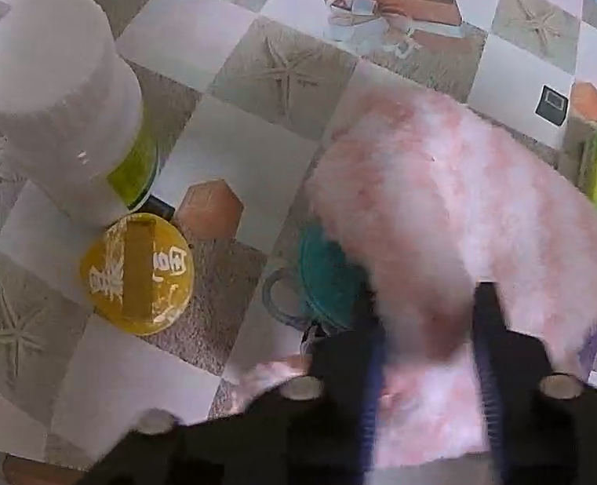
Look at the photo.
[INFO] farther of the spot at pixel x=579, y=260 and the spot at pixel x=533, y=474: The spot at pixel x=579, y=260.
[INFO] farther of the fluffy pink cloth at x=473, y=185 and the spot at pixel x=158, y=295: The spot at pixel x=158, y=295.
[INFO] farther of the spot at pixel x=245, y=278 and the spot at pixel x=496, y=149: The spot at pixel x=245, y=278.
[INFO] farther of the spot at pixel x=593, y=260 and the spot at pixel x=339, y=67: The spot at pixel x=339, y=67.
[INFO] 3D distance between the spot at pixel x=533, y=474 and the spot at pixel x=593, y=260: 9.1 centimetres.
